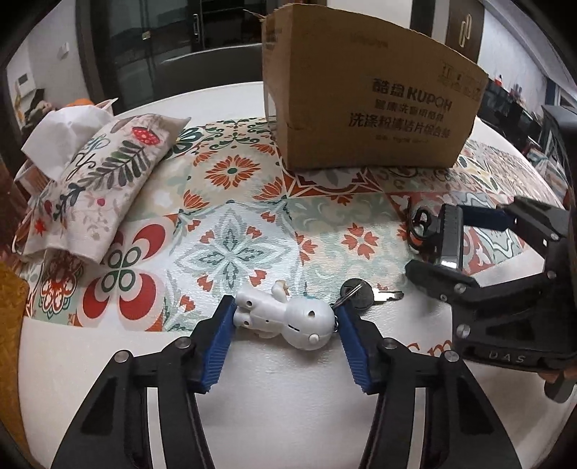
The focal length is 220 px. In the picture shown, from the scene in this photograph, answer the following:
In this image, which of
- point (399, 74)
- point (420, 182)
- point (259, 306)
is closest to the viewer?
point (259, 306)

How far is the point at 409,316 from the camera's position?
0.390 feet

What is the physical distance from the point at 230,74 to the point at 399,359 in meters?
0.687

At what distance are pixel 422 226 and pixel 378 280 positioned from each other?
0.066 metres

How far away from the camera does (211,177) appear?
0.196m

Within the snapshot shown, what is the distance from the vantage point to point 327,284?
0.133 metres

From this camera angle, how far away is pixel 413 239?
14.9 cm

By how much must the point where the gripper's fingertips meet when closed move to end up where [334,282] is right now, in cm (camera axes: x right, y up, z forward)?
(3.0, 1.2, 0.3)

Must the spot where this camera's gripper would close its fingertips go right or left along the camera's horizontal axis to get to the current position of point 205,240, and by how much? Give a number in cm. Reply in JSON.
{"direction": "left", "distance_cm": 5.7}

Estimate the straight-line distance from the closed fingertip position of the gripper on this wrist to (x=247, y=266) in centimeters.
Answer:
3.4

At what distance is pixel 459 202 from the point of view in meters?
0.186

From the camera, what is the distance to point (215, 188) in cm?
18.7

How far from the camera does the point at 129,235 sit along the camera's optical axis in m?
0.154

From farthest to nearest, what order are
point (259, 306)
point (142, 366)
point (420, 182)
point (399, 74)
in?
point (420, 182)
point (399, 74)
point (259, 306)
point (142, 366)

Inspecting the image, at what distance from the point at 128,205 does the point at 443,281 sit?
0.236 meters

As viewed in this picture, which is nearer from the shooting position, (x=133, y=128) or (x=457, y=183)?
(x=133, y=128)

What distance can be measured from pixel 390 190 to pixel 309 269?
118mm

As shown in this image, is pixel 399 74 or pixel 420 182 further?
pixel 420 182

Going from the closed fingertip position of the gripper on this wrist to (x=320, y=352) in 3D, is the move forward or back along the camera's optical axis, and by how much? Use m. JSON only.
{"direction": "back", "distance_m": 0.022}

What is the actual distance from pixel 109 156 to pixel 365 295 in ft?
0.757

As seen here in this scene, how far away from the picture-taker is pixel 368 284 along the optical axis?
0.418 feet

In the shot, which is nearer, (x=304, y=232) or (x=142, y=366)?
(x=142, y=366)

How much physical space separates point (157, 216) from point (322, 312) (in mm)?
155

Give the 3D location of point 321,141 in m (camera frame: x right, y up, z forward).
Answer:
(0.030, 0.089, 0.173)

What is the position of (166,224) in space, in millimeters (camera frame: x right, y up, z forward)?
(-97, 17, 161)

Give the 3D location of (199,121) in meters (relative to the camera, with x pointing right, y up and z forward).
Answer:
(-0.136, 0.195, 0.290)

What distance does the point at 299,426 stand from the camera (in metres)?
0.084
